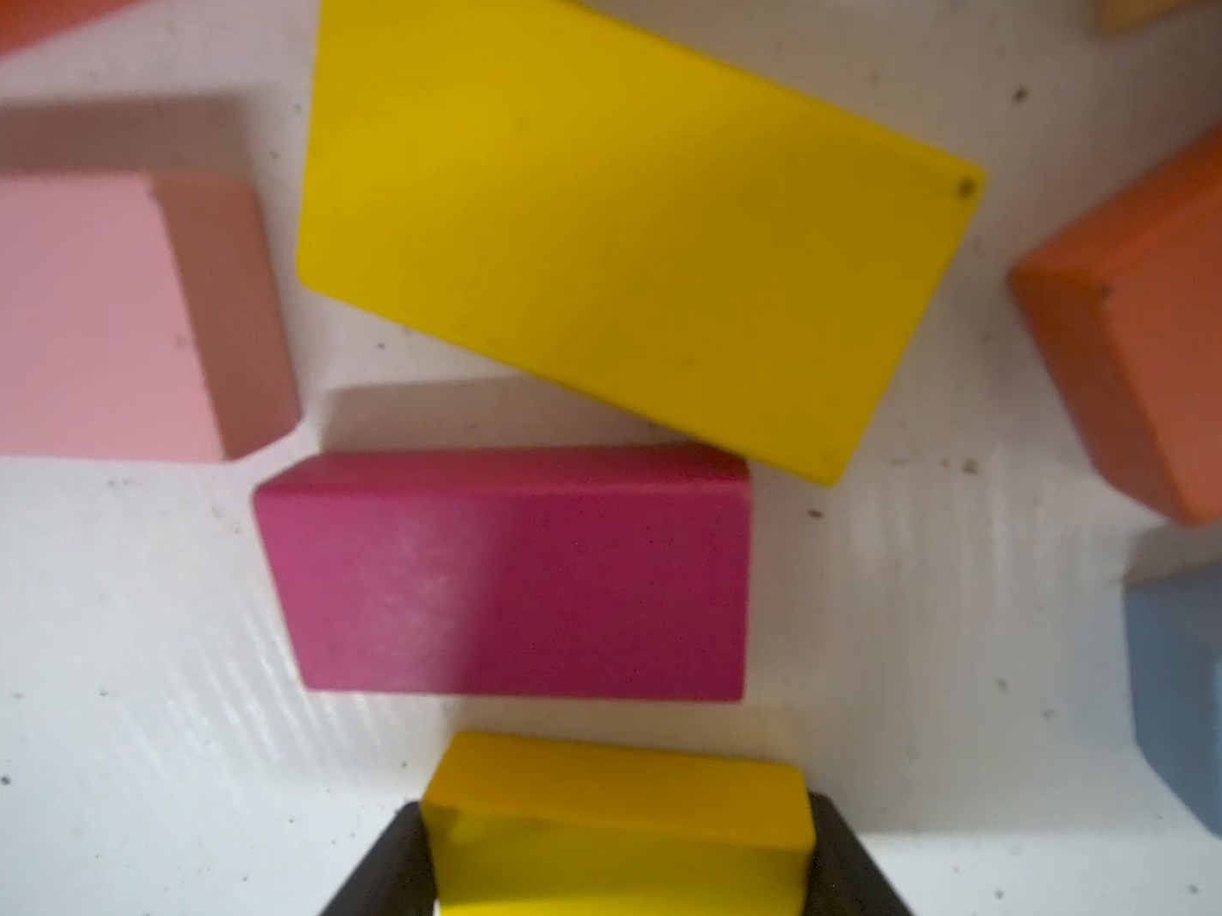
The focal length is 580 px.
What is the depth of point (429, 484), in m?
0.069
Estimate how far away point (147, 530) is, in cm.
9.0
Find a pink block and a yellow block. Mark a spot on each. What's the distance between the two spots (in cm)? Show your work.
Pink block: pixel (519, 573), depth ≈ 7.1 cm
Yellow block: pixel (605, 850), depth ≈ 8.6 cm
Gap across the image ≈ 4.1 cm
Depth gap = 8.6 - 7.1 = 1.5 cm
Straight-line distance = sqrt(gap across the image^2 + depth gap^2) = sqrt(4.1^2 + 1.5^2) = 4.4 cm
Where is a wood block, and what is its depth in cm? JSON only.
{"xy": [1221, 307], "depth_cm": 5.5}
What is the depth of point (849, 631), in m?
0.087
